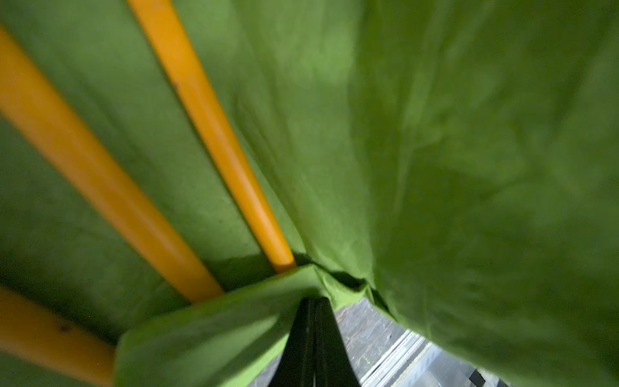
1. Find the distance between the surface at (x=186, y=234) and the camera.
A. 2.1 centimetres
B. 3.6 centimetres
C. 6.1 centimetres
C. 6.1 centimetres
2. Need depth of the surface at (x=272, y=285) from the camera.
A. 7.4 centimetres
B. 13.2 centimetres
A. 7.4 centimetres
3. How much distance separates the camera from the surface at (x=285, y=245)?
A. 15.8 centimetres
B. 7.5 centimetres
B. 7.5 centimetres
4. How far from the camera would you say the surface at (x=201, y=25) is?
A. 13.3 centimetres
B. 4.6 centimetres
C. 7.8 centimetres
B. 4.6 centimetres
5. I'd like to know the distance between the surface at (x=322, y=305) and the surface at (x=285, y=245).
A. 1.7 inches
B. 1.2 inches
B. 1.2 inches
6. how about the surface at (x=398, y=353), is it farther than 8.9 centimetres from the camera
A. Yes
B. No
A. Yes
